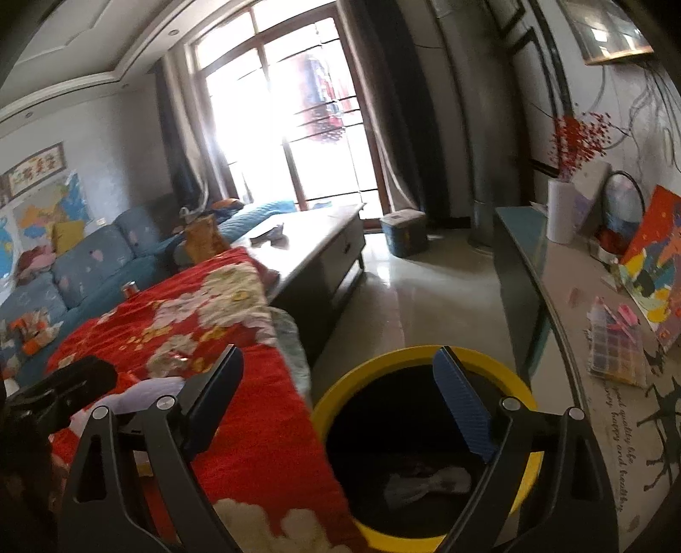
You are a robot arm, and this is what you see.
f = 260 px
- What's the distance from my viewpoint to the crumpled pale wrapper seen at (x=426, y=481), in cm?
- 31.3 cm.
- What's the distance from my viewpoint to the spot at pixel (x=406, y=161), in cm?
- 162.0 cm.
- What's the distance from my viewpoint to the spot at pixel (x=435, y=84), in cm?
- 132.7 cm.
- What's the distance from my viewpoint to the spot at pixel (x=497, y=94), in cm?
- 100.6 cm.
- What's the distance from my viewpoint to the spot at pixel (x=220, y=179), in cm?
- 247.6 cm.
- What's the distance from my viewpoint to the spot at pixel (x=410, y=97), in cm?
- 139.0 cm.
